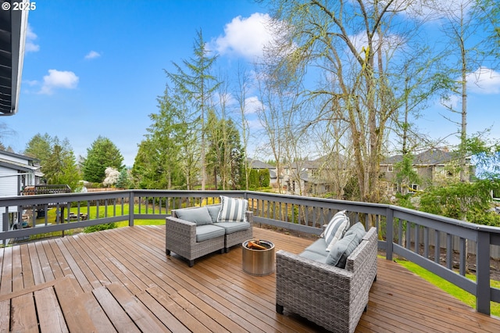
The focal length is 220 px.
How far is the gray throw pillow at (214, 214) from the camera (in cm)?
397.3
